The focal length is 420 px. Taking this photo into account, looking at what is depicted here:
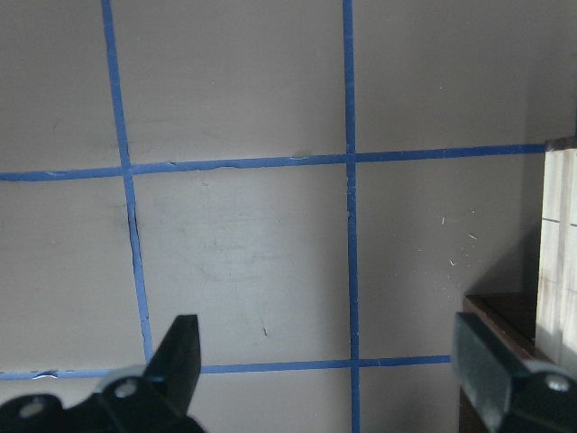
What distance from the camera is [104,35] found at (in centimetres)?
45.0

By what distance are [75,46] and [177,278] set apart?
278mm

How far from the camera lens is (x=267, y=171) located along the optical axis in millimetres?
456

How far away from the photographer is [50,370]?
19.18 inches

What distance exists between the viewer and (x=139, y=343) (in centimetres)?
48.1

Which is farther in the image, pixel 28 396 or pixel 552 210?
pixel 552 210

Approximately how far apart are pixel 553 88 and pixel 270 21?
306 millimetres

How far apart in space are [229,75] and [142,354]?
0.331 m

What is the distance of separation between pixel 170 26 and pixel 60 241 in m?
0.268

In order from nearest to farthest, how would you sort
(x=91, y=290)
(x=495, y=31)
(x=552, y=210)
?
1. (x=552, y=210)
2. (x=495, y=31)
3. (x=91, y=290)

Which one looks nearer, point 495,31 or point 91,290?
point 495,31

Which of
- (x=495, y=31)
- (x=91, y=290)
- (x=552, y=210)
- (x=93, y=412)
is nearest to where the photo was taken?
(x=93, y=412)

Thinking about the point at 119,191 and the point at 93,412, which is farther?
the point at 119,191

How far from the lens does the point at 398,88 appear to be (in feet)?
1.455

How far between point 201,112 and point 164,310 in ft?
0.745

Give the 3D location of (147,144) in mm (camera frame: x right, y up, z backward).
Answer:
(-160, 78, -459)

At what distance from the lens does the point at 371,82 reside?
44.4cm

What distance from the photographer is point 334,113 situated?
0.448 m

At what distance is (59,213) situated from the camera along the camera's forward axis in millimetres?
468

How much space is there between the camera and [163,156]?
45.9 centimetres

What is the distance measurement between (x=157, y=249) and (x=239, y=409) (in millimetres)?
211

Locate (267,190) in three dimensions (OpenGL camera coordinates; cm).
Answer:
(-2.8, 2.7, -45.9)

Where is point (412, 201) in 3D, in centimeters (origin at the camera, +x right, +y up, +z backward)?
(13.1, 1.5, -45.5)
